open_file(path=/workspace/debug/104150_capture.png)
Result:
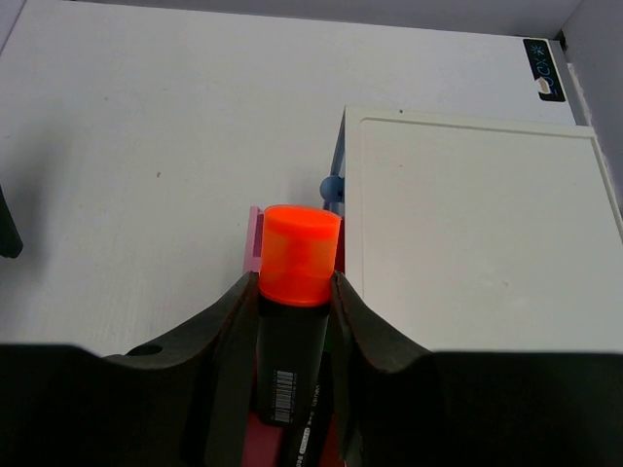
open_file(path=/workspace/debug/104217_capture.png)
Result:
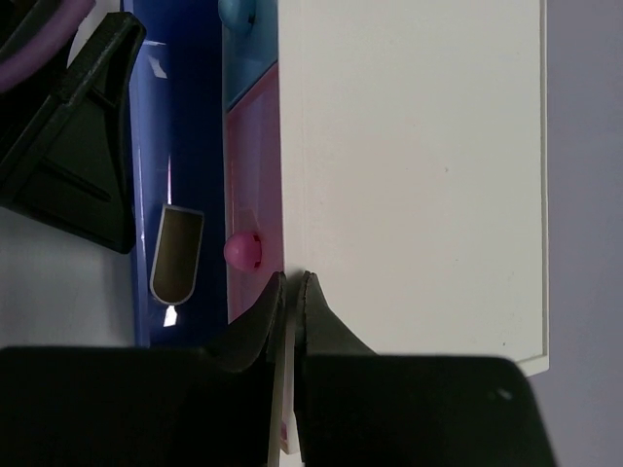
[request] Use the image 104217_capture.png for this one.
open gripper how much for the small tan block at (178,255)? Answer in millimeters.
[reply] 29 mm, roughly.
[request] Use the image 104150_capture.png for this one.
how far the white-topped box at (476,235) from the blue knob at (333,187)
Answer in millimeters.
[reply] 96 mm or so.
